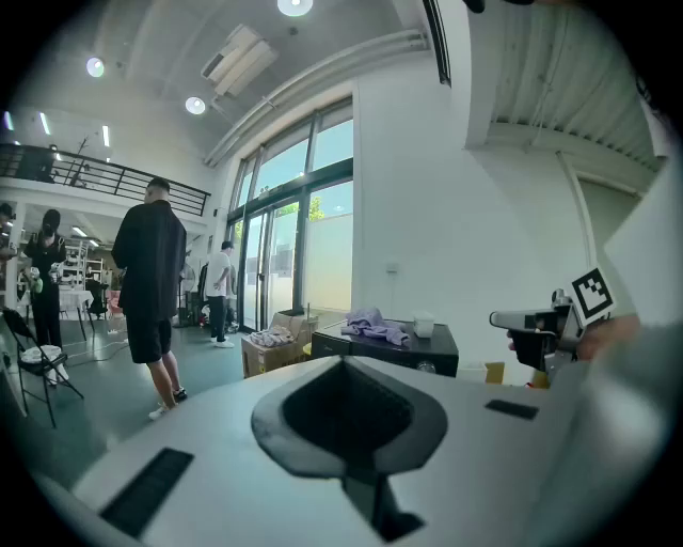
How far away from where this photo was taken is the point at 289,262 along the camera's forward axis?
7.843ft

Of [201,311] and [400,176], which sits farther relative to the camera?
[201,311]

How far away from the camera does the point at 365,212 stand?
149.5 centimetres

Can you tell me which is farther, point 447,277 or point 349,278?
point 349,278

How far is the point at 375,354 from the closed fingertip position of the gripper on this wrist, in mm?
490

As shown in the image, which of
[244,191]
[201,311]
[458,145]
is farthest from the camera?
[244,191]

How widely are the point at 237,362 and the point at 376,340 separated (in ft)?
6.761

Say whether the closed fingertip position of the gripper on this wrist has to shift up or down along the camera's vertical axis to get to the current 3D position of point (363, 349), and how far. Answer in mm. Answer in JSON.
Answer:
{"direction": "down", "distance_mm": 219}

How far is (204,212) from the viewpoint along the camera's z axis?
3.856 m

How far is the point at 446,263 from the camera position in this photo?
1134mm

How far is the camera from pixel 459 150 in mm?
1053

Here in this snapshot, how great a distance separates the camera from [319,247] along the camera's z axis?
83.43 inches

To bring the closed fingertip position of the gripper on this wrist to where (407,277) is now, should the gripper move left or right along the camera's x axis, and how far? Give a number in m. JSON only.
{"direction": "right", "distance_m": 0.556}

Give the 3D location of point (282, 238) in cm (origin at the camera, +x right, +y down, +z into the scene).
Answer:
(-94.0, -60.8, 252.9)

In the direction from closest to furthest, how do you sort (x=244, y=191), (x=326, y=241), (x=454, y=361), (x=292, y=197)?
(x=454, y=361)
(x=326, y=241)
(x=292, y=197)
(x=244, y=191)

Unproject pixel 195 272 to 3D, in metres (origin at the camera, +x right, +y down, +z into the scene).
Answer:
(-3.385, -0.066, 3.059)

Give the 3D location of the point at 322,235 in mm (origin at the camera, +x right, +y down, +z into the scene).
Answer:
(-222, -536, 2103)

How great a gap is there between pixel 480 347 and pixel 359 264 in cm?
125.4

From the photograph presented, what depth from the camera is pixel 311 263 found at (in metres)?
2.174

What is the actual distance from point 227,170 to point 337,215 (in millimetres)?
4037

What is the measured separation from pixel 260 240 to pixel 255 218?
2.200 feet

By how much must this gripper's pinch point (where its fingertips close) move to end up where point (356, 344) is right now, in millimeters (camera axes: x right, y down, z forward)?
(58, 206, 466)

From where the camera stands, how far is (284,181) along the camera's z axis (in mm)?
2684

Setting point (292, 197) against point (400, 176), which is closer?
point (400, 176)

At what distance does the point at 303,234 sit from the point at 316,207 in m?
0.431

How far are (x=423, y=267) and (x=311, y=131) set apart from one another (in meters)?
3.093

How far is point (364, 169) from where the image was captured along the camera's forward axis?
1521 mm
